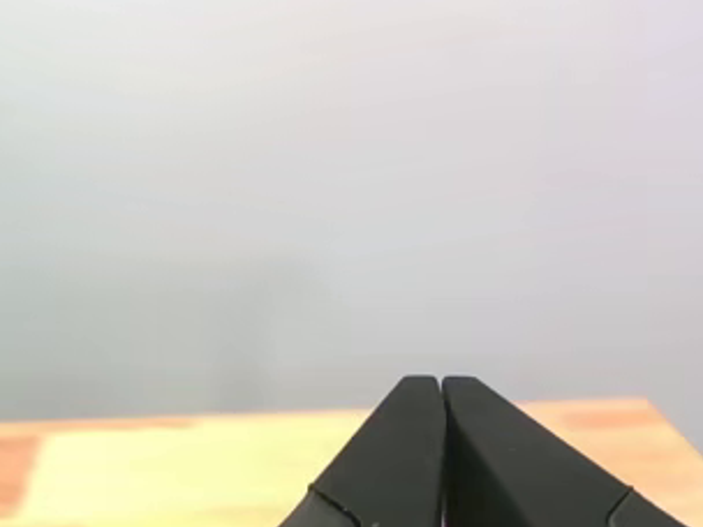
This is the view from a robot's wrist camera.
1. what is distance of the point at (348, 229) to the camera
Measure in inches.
41.4
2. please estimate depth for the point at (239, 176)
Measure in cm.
101.8
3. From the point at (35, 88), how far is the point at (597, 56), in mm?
615
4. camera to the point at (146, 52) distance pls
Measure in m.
0.964
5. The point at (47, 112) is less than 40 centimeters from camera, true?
no
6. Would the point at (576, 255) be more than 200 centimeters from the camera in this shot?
no
